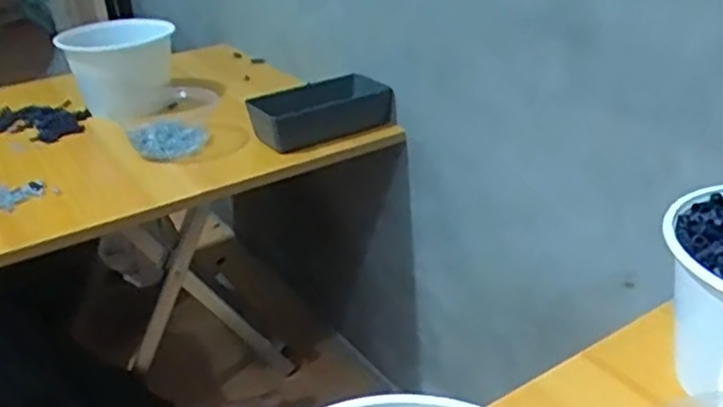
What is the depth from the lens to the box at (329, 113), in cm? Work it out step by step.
Edges: (253, 130), (393, 93)
Physical size across the line of sight ≈ 19.6 cm
Apparent size = √((393 - 253)² + (130 - 93)²) = 145 px
Focal length ≈ 680 px
Depth = focal length × physical size / apparent size = 680 × 19.6 / 145 = 91.9 cm
